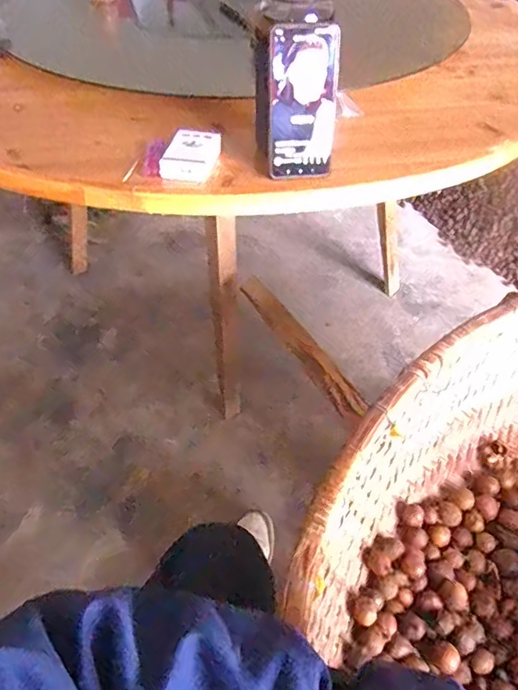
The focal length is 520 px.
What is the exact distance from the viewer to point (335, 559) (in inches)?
19.53

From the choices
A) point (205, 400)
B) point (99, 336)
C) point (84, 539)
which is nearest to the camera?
point (84, 539)

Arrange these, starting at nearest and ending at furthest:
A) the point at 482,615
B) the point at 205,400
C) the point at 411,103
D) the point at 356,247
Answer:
the point at 482,615, the point at 411,103, the point at 205,400, the point at 356,247

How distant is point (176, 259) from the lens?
1.664 metres

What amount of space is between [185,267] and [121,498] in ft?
2.672

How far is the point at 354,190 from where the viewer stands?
65.8 cm

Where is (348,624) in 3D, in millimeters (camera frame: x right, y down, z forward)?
(84, 263, 490)

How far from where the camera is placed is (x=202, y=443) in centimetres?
117.8

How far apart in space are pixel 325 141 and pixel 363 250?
43.77 inches

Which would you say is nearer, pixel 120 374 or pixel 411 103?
pixel 411 103

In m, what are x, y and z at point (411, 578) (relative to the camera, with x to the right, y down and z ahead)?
(0.153, 0.235, 0.523)

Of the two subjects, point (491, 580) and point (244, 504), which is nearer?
point (491, 580)

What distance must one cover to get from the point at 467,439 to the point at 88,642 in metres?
0.502

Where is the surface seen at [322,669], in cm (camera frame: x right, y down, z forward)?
(3.8, 19.4, 31.1)

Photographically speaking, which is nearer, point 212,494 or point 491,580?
point 491,580

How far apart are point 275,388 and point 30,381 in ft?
2.059

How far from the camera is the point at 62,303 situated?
1.481 m

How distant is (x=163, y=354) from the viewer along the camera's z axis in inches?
54.33

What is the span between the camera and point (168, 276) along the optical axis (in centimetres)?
161.0

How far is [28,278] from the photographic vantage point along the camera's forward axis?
5.079 ft

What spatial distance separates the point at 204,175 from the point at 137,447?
704 millimetres

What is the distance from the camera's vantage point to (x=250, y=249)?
1.574m

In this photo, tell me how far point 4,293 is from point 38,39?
2.334ft
